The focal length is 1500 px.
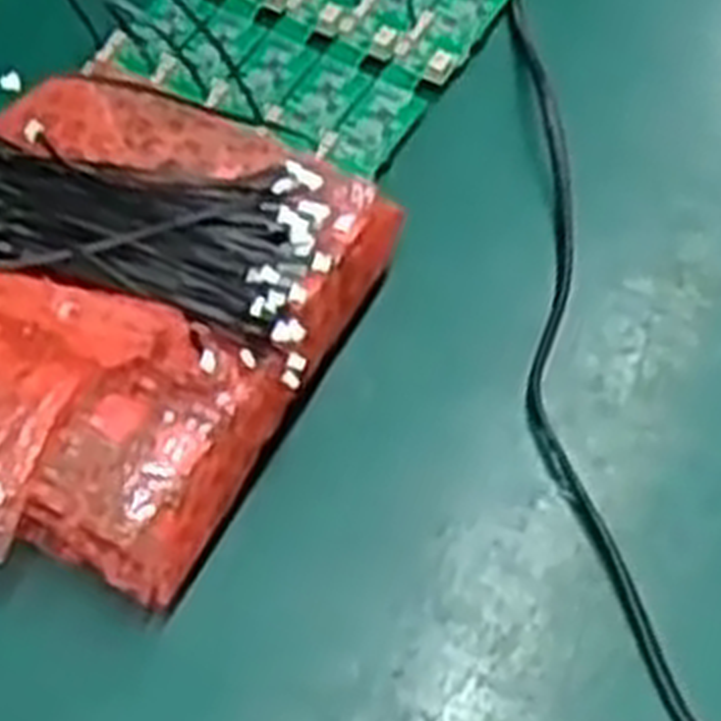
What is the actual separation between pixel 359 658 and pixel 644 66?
0.267 meters

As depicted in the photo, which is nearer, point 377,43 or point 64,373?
point 64,373

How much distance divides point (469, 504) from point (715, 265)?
130 mm

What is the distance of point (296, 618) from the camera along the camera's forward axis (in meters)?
0.476

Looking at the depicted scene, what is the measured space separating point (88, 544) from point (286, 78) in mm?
216

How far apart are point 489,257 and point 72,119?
0.155 metres

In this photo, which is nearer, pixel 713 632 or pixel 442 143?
pixel 713 632

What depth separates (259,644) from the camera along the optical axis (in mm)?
471

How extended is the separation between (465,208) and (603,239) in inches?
2.01

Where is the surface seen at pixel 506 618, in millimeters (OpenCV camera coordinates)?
(46, 82, 476)

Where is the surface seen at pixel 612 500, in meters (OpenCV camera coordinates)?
(0.082, 0.046, 0.501)

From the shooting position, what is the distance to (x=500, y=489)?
1.650ft

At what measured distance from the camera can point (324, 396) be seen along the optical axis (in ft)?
1.704

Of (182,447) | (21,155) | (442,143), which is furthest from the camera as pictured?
(442,143)

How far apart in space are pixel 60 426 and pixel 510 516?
0.491 ft

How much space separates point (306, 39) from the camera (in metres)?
0.604

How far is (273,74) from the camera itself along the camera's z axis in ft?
1.938

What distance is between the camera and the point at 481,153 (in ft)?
1.884

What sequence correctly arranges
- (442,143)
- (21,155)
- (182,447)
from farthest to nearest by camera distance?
(442,143) > (21,155) > (182,447)

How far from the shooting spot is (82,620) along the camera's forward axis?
1.544 ft

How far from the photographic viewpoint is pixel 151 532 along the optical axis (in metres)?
0.460

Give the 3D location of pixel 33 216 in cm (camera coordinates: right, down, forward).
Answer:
(-10.7, -4.7, 49.3)

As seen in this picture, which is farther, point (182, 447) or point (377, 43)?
point (377, 43)
